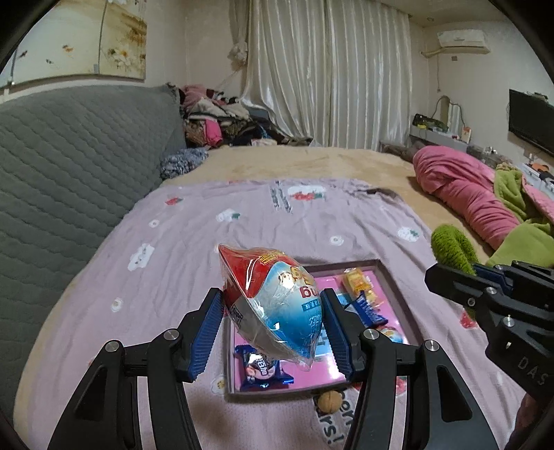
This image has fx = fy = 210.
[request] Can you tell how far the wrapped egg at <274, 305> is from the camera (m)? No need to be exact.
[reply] 0.09m
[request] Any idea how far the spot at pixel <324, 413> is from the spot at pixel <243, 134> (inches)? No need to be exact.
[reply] 72in
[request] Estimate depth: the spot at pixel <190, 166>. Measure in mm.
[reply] 1072mm
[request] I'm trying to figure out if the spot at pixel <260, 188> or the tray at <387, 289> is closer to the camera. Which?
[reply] the tray at <387, 289>
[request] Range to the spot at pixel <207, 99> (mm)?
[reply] 1509mm
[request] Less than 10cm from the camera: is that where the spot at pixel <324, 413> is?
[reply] no
